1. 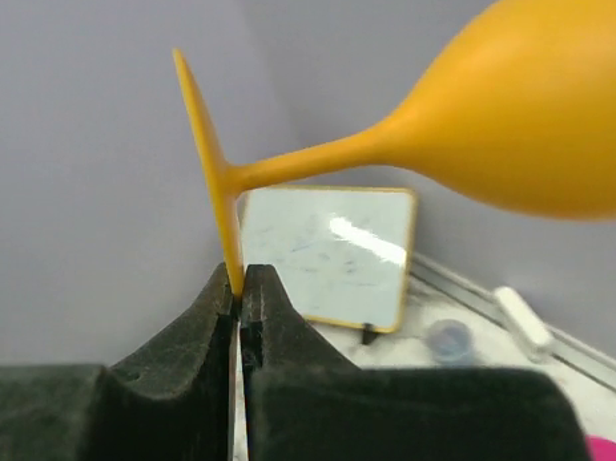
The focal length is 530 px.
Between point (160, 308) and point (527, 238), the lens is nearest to point (527, 238).
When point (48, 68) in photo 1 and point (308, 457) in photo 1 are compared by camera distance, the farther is point (48, 68) in photo 1.
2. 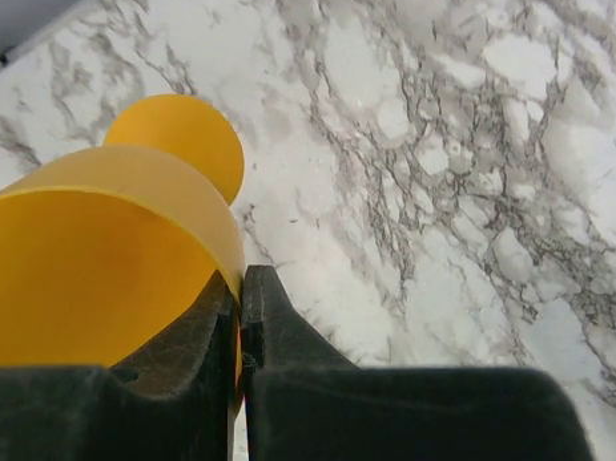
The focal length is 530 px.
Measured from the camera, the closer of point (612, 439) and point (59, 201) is point (59, 201).
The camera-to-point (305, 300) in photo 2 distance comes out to 41.1 cm.
